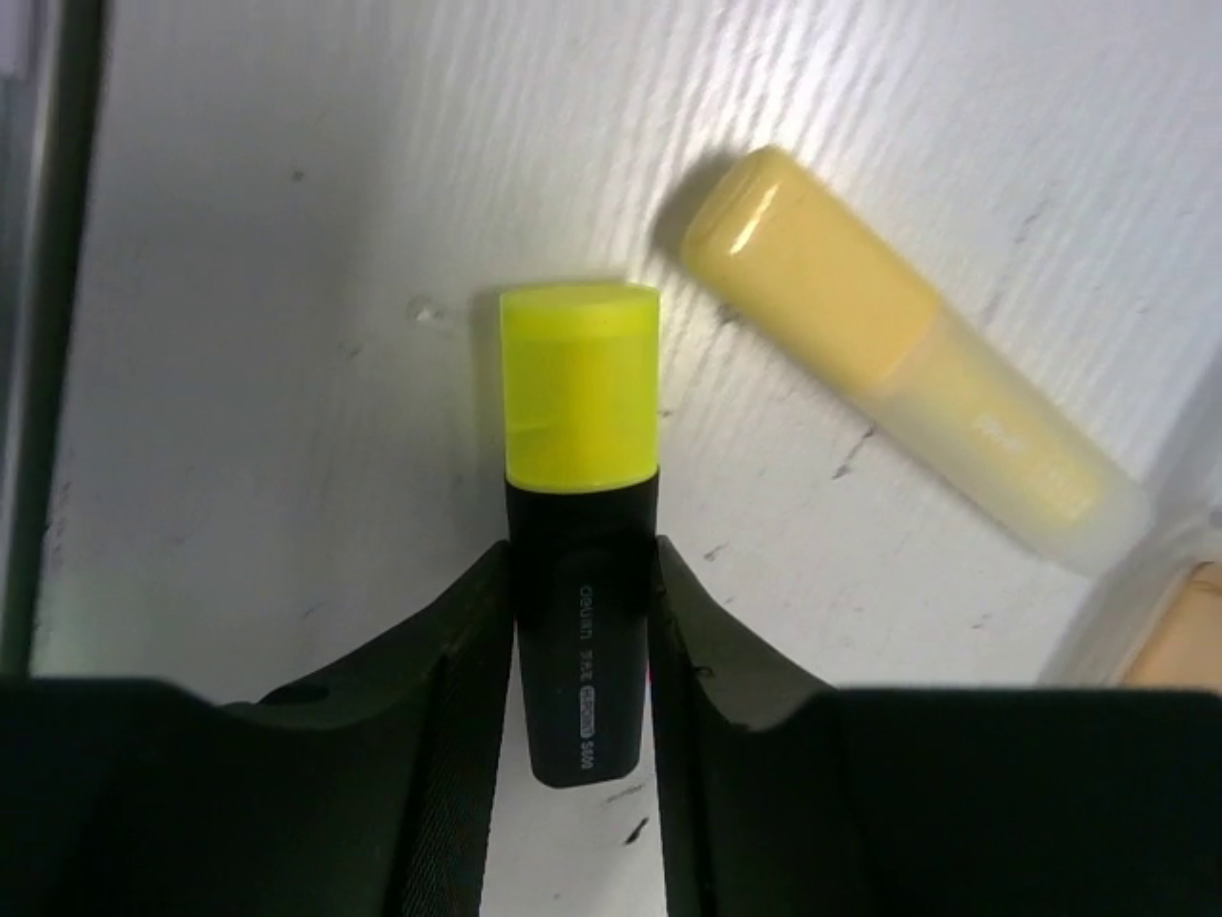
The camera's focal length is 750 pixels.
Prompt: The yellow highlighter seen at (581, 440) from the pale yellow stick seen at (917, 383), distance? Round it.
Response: 6 centimeters

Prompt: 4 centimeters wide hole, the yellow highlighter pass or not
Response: yep

